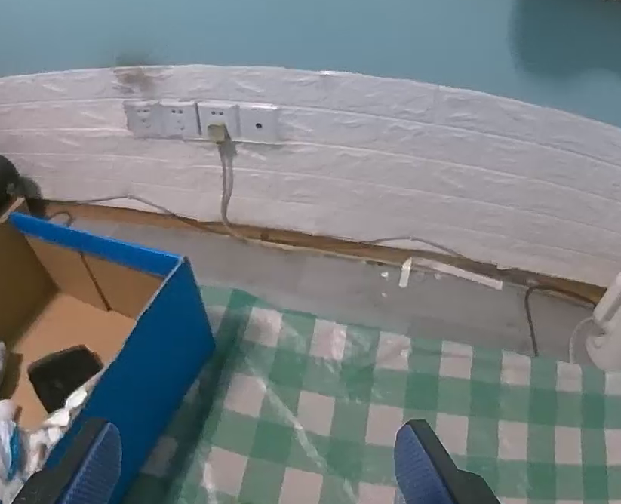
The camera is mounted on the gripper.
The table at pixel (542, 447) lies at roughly 35.1 cm from the camera.
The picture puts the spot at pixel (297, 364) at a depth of 39.4 cm.
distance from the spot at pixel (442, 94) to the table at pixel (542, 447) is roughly 60.4 cm
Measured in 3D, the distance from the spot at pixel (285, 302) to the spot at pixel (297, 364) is 56.9 cm.
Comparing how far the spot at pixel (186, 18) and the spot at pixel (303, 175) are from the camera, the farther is the spot at pixel (303, 175).
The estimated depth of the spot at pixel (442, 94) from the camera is 76.3 cm.
